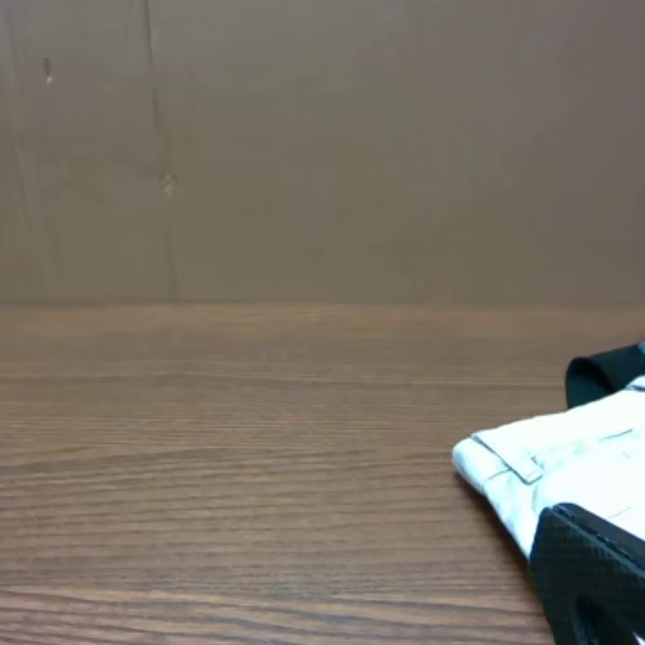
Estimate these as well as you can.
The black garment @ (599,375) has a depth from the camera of 0.456 m.
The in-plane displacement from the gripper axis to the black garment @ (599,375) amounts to 0.264 m right and 0.158 m down.
